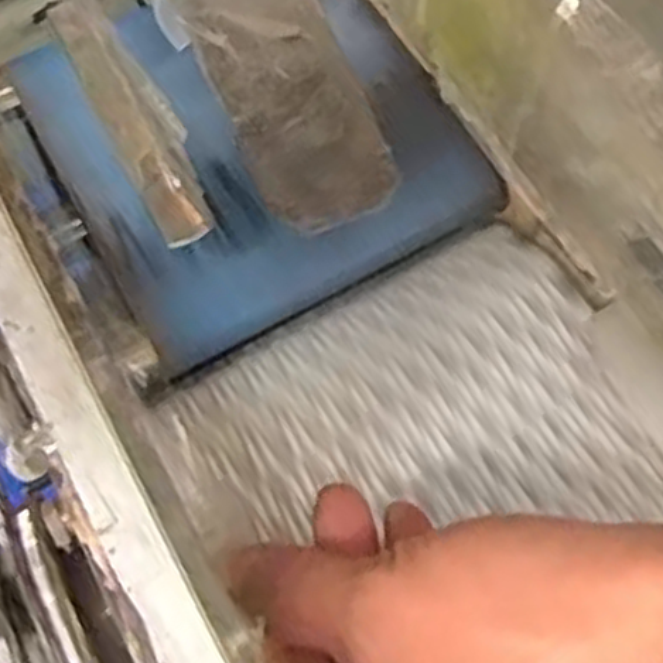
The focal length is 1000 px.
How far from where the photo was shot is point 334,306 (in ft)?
1.21

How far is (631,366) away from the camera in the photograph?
33.3 cm

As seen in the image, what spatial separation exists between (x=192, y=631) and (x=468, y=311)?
165mm

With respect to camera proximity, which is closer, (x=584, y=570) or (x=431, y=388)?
(x=584, y=570)

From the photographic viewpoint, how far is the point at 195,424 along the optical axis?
0.34m

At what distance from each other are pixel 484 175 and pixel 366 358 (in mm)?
86

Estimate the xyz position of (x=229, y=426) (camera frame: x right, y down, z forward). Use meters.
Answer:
(-0.033, 0.030, 0.335)

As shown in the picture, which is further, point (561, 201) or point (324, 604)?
point (561, 201)

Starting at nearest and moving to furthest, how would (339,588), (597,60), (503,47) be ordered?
1. (339,588)
2. (597,60)
3. (503,47)

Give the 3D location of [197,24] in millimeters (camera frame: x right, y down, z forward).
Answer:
(-43, -99, 313)

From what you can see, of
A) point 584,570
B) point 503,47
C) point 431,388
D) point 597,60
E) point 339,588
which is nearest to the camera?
point 584,570

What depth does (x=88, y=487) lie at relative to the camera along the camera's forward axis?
22.9 cm

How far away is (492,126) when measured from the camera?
1.097 feet

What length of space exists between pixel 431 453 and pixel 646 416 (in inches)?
2.84

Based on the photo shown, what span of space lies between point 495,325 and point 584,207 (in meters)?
0.06

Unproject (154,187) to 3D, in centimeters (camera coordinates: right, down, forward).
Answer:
(-4.9, -4.0, 27.4)

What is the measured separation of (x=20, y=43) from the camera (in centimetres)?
47.8

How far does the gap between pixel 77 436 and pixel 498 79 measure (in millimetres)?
173

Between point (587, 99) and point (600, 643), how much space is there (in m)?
0.15

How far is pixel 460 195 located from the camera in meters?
0.37

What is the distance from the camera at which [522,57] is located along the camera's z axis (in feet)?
0.98

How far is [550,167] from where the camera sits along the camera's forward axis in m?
0.32
